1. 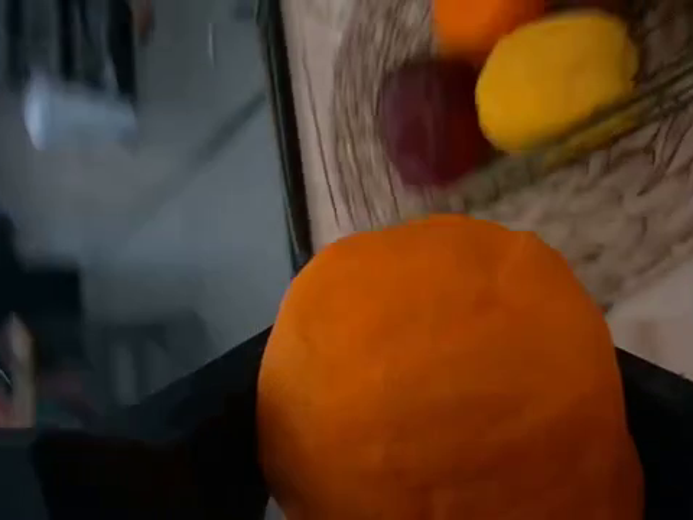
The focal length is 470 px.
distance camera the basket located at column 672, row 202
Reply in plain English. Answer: I'd say 25 centimeters.
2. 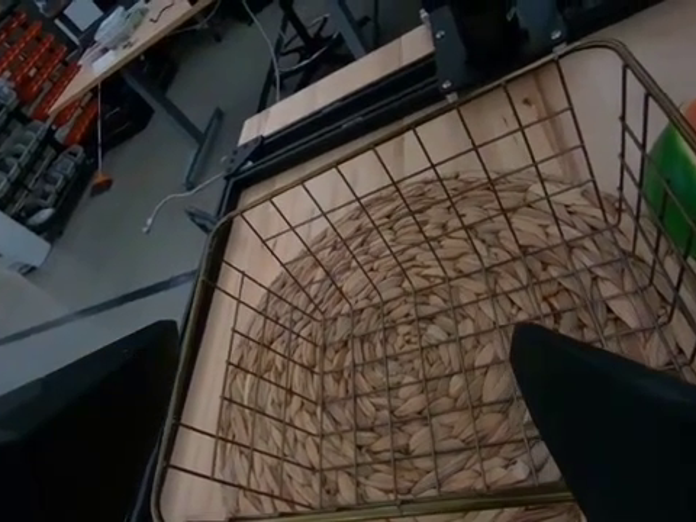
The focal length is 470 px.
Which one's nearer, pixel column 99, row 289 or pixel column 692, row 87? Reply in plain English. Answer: Pixel column 692, row 87 is nearer the lens.
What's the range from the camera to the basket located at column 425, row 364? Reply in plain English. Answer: About 35 centimeters.
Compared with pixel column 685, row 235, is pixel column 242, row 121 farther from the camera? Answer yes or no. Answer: Yes
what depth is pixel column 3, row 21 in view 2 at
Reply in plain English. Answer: Looks like 345 centimeters.
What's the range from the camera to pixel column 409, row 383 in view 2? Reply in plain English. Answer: 34 centimeters, roughly.
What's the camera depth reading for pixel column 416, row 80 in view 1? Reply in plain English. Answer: Close to 31 centimeters.
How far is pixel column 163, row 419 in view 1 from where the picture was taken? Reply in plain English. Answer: 6 centimeters from the camera.
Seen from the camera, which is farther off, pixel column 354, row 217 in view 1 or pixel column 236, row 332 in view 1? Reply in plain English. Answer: Pixel column 236, row 332 in view 1.
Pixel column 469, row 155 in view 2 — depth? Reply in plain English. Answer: Maybe 46 centimeters.
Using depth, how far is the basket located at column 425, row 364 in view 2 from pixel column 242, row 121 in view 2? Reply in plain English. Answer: About 271 centimeters apart.
